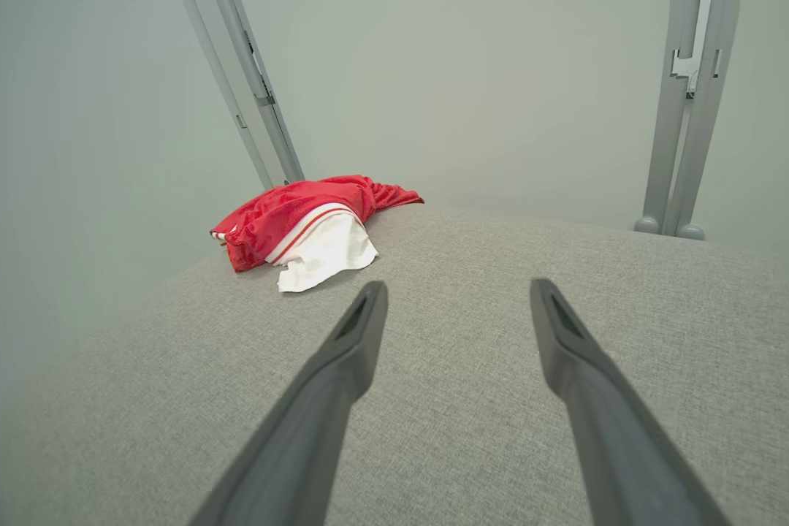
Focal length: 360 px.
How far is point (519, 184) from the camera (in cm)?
75.2
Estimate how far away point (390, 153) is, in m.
0.908
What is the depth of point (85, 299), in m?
0.786
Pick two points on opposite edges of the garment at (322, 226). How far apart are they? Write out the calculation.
True size ≈ 28.6 cm
Edges: (231, 262), (413, 191)
Apparent size = √((413 - 231)² + (262 - 191)²) = 195 px
